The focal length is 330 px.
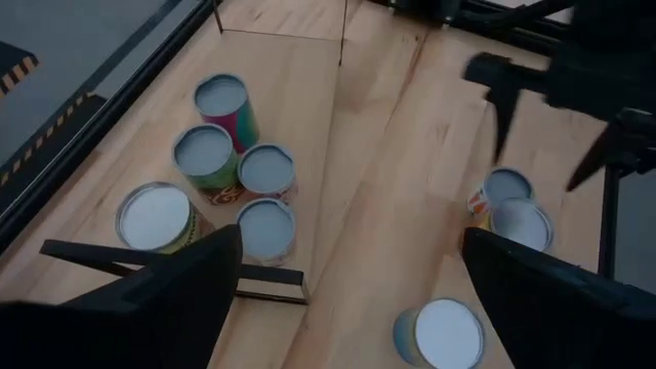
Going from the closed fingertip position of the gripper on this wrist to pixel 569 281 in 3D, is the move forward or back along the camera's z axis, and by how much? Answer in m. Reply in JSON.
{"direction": "back", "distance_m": 0.040}

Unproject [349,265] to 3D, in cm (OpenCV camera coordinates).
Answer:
(2.4, 10.1, 42.8)

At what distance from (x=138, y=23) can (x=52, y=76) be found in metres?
0.514

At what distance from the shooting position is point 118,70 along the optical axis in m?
1.678

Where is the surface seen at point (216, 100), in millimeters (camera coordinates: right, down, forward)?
(-130, -99, 379)

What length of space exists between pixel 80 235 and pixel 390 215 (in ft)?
1.348

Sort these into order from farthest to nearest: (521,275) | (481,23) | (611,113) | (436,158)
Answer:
(481,23), (436,158), (611,113), (521,275)

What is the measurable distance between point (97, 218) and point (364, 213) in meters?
0.359

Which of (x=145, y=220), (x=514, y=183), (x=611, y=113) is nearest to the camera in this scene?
(x=611, y=113)

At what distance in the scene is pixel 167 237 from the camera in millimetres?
292

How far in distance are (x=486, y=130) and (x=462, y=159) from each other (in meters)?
0.073

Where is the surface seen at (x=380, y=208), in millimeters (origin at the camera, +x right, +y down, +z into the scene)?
(70, 29, 464)

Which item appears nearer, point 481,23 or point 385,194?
point 385,194

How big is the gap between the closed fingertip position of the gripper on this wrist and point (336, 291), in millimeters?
323

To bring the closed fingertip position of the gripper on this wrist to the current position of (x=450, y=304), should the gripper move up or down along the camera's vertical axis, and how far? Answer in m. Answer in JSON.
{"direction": "down", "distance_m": 0.096}

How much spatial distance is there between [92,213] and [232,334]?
0.830 ft

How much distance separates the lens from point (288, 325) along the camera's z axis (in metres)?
0.394

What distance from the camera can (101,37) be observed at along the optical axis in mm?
1767

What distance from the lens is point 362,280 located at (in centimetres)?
42.1

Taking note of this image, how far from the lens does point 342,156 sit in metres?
0.498

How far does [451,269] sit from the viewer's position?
16.99 inches

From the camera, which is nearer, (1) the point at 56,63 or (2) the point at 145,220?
(2) the point at 145,220

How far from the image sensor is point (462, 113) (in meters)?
0.541

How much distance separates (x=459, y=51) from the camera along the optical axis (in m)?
0.601

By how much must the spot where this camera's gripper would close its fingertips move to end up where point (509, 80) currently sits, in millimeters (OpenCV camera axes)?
(147, -113, 178)

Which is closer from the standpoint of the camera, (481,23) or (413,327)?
(413,327)

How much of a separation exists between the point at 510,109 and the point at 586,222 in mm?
285
